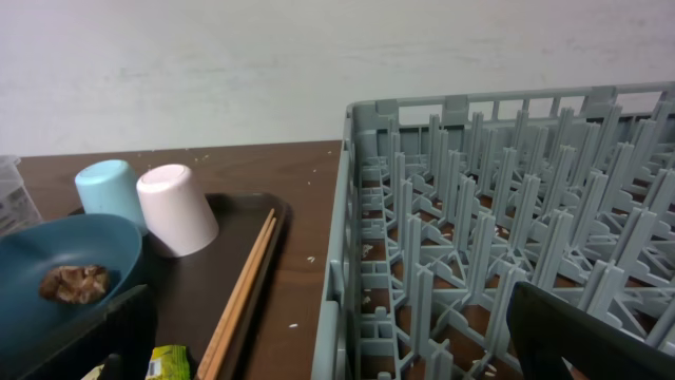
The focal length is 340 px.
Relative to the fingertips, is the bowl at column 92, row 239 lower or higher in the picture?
higher
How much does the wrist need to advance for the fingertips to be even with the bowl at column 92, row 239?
approximately 238 mm
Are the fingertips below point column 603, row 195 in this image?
yes
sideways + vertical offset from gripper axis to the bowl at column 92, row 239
left by 264 mm, down by 131 mm
